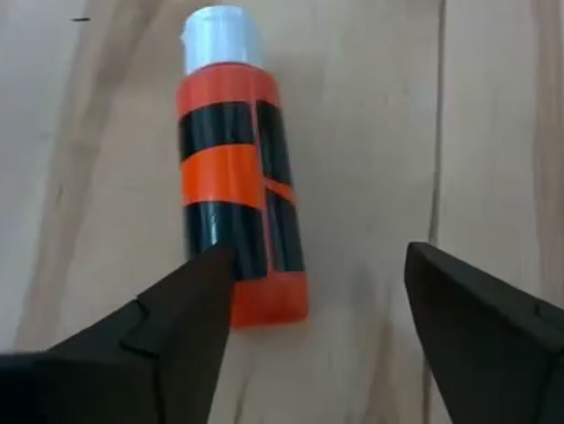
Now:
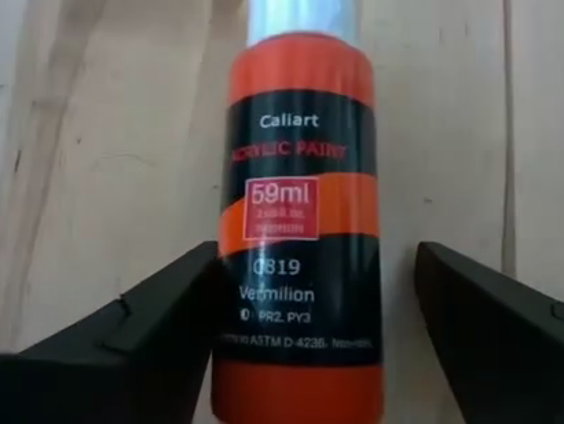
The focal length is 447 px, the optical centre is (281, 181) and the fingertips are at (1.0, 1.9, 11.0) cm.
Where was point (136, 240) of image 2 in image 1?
[144, 253]
